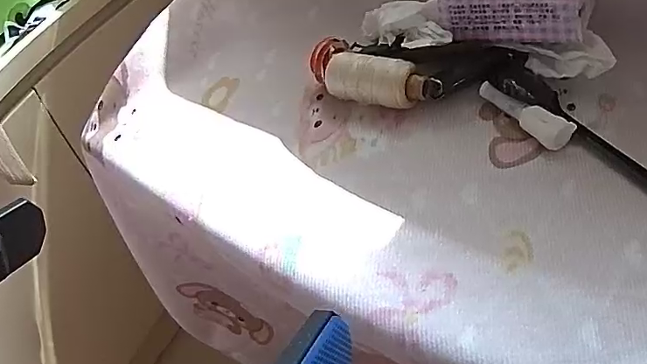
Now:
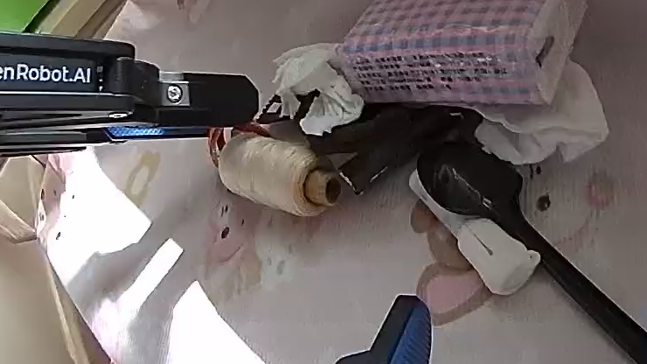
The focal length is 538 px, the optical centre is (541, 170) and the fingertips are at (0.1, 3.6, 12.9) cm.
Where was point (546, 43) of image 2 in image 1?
[582, 5]
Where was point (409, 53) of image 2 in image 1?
[496, 3]
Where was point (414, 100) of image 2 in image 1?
[488, 38]
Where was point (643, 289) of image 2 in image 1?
[639, 151]
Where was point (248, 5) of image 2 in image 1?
out of view
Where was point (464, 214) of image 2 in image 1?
[524, 103]
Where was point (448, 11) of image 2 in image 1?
out of view
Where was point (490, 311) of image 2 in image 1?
[541, 160]
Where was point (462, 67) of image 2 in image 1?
[530, 14]
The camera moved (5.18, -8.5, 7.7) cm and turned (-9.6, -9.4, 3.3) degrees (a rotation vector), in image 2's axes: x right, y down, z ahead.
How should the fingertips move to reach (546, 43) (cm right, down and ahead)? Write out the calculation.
Match in image 1: (582, 5)
Lens distortion: small
Without the rotation = (582, 5) rotated by (9.6, 9.4, -3.3) degrees = (666, -111)
Disparity in y = -111 - 43 = -154 px
Pixels from centre = -111 - 170 = -281 px
Depth = (focal length × move down - pixels from centre × move ahead) / disparity = (538 × (-8.5) - (-281) × 7.7) / (-154) = (-4573 - (-2163.7)) / (-154) = -2409.3 / (-154) = 15.6 cm
Right of the camera = (x - centre x) × depth / focal length = (546 - 541) × 15.6 / 538 = 0.1 cm
Down from the camera = (y - centre y) × depth / focal length = (43 - 170) × 15.6 / 538 = -3.7 cm
From the fingertips = (right, down, depth) - fingertips = (0.1, -3.7, 15.6) - (0.1, 3.6, 12.9) = (0.0, -7.3, 2.7) cm
Between the fingers? no
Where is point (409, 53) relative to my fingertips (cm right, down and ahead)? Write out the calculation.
Match in image 1: (496, 3)
Lens distortion: small
Without the rotation = (496, 3) rotated by (9.6, 9.4, -3.3) degrees = (572, -101)
Disparity in x = 572 - 409 = 163 px
Pixels from centre = 572 - 541 = 31 px
Depth = (focal length × move right - pixels from centre × move ahead) / disparity = (538 × 5.18 - 31 × 7.7) / 163 = (2786.84 - 238.7) / 163 = 2548.14 / 163 = 15.6 cm
Right of the camera ≈ -4.0 cm
Down from the camera ≈ -3.5 cm
From the fingertips = (right, down, depth) - fingertips = (-4.0, -3.5, 15.6) - (0.1, 3.6, 12.9) = (-4.1, -7.1, 2.7) cm
Between the fingers? no
